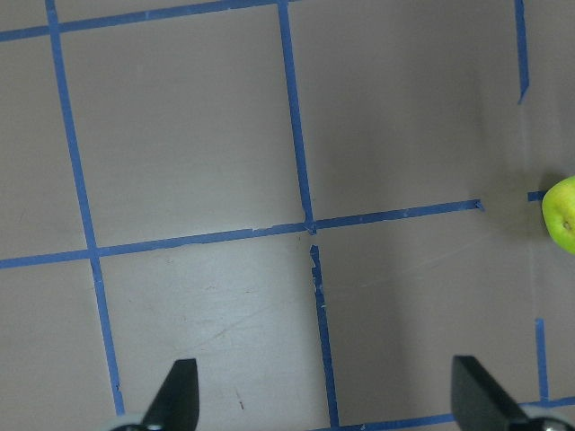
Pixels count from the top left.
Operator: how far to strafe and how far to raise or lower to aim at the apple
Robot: 252 mm right, 39 mm up.
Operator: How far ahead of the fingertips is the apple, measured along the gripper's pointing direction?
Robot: 261 mm.
